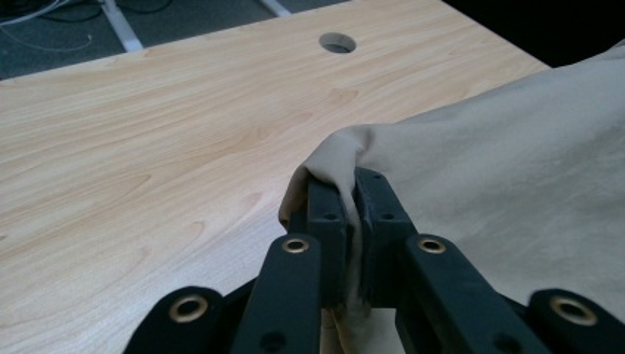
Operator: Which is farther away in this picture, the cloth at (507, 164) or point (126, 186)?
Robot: Point (126, 186)
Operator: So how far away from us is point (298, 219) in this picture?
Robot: Approx. 9.0 cm
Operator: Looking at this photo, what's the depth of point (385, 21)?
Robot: Approx. 47.2 cm
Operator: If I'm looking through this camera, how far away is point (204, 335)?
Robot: Approx. 5.3 cm
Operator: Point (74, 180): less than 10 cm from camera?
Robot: Nope
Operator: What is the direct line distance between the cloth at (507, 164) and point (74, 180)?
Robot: Approx. 29.8 cm
